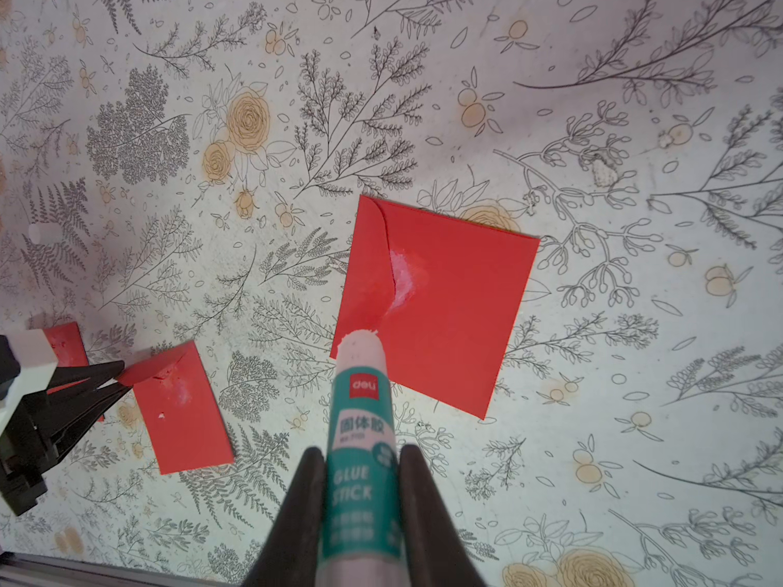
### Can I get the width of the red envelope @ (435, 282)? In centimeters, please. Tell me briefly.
11.0 cm, roughly.

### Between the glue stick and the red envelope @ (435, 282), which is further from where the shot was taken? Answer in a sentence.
It's the red envelope.

